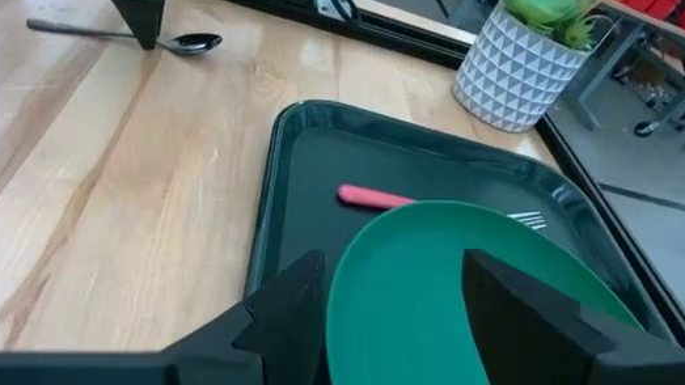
does the point at (417,113) sit further than 30 centimetres away from the lens
(yes/no) -> yes
Depth to the point at (67,337), please. No need to be exact. Write numbers in words. -> twenty-two centimetres
depth from camera for the point at (631,148)
No need to be exact. Write numbers in words. -> two hundred eighty-eight centimetres
What distance separates the point at (622,135) from the camera? No need to be exact. Write numbers in words. -> three hundred one centimetres
Of the point at (190,100) and the point at (521,333), which one is farther from the camera? -> the point at (190,100)
Let me know the depth of the point at (342,235). No need to be exact. Write numbers in words. -> thirty-three centimetres
